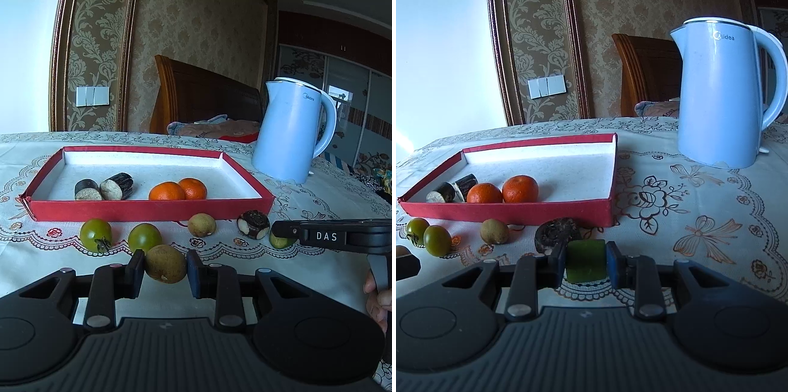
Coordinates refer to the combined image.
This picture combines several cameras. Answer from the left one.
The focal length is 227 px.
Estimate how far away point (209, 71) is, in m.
1.478
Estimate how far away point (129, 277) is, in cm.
10.2
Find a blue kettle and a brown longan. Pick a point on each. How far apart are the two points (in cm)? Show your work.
Blue kettle: pixel (292, 129), depth ≈ 41.1 cm
Brown longan: pixel (165, 263), depth ≈ 13.6 cm
Difference in the image plane ≈ 32.9 cm
Depth difference = 41.1 − 13.6 = 27.5 cm
Straight-line distance = √(difference in the image plane² + depth difference²) = √(32.9² + 27.5²) = 42.9 cm
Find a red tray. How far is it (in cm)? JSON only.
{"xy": [150, 210], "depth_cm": 25.0}
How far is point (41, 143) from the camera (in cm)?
49.6
